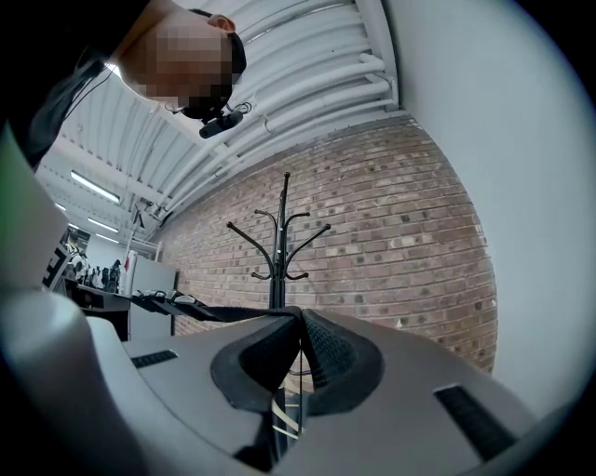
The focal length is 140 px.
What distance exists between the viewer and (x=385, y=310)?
52.0 cm

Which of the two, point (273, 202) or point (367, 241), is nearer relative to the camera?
point (367, 241)

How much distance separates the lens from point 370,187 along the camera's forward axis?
734 millimetres

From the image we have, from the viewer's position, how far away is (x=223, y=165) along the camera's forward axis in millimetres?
1293

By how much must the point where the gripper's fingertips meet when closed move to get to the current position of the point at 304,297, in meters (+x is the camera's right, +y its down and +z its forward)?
(0.022, 0.246, 0.589)

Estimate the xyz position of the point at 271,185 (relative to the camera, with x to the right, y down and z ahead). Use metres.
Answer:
(-0.243, -0.444, 1.102)

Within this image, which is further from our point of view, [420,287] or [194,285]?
[194,285]

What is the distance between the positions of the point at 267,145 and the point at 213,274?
125.2 centimetres

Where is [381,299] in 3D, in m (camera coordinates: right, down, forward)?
(0.353, 0.267, 0.543)

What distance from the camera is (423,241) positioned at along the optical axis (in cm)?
53.3

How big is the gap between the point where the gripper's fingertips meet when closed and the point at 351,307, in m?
0.59

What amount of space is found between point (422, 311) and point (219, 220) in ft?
5.42

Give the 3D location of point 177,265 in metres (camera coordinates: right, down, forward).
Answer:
(-1.630, 0.346, 1.490)

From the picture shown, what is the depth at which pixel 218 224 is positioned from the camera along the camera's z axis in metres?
1.27

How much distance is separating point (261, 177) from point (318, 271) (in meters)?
1.01

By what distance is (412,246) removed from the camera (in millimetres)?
551

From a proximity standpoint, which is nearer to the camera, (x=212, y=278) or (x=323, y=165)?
(x=323, y=165)

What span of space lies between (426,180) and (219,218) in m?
1.68

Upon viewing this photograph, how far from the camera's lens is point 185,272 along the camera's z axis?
131.5 centimetres

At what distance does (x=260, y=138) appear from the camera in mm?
1065

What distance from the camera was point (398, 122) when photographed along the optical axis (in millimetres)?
788

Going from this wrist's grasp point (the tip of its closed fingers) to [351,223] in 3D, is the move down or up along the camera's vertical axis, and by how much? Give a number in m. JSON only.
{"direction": "up", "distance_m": 0.136}

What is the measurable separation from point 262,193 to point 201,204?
1.17 m

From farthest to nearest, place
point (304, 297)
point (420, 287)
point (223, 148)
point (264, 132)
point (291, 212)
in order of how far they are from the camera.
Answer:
point (223, 148) > point (264, 132) > point (291, 212) > point (304, 297) > point (420, 287)

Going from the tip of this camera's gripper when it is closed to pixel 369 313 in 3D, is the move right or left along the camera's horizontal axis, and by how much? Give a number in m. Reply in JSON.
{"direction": "right", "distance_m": 0.309}

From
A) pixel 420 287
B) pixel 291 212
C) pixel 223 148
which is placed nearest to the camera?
pixel 420 287

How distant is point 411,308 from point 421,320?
74 mm
